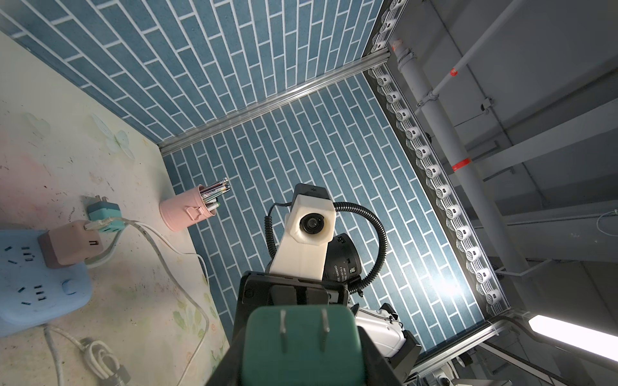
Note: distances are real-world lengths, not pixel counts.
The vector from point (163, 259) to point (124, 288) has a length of 13.4 centimetres.
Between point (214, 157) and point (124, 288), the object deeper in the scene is point (214, 157).
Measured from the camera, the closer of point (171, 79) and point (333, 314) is point (333, 314).
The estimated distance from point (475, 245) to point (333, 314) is 92.0 centimetres.
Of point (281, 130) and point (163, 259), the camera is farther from point (281, 130).
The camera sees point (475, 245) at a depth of 76.7 centimetres.
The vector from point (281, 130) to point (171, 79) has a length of 36.6 centimetres.
